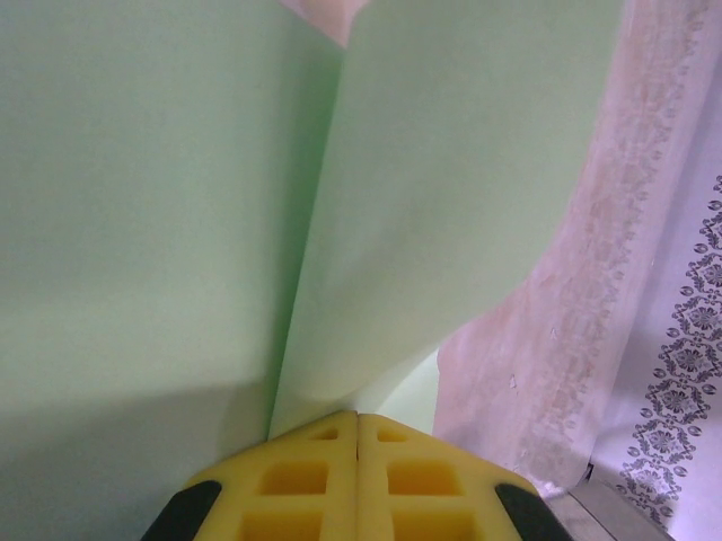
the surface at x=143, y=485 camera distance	61 mm
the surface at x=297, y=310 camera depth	74 mm
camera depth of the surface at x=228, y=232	61 mm
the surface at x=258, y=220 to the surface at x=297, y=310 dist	17 mm
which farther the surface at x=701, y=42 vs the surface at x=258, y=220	The surface at x=701, y=42
